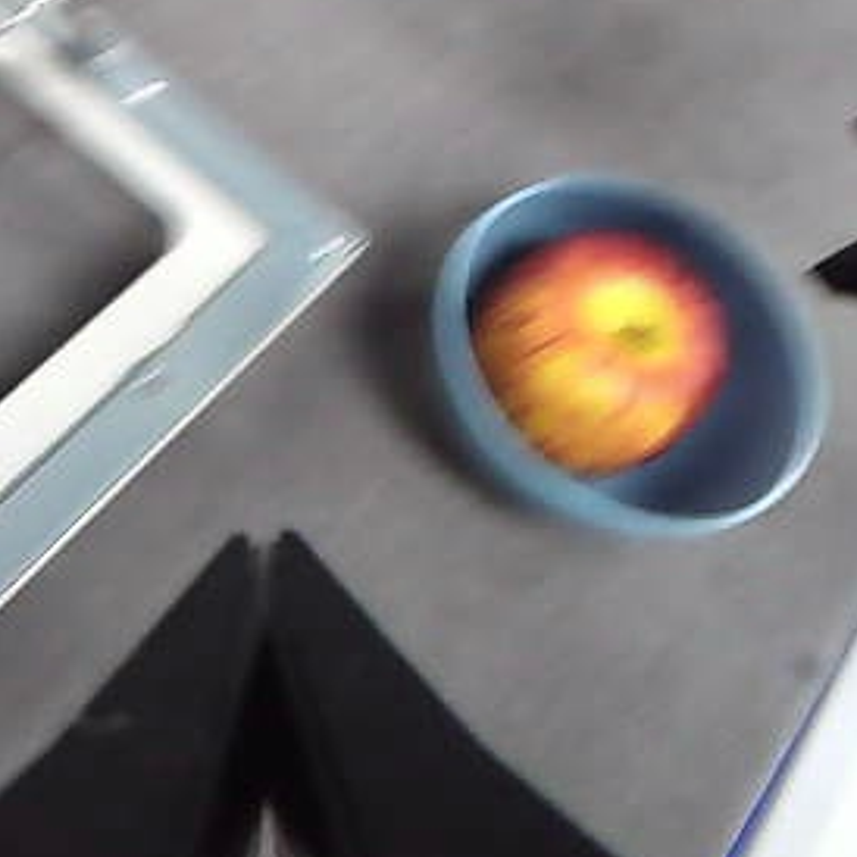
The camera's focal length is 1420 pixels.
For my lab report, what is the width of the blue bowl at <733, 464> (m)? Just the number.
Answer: 0.125
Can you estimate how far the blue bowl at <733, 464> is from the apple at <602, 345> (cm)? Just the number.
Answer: 6.4
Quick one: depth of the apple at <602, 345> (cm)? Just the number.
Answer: 42.6
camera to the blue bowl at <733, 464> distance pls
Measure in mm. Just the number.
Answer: 446
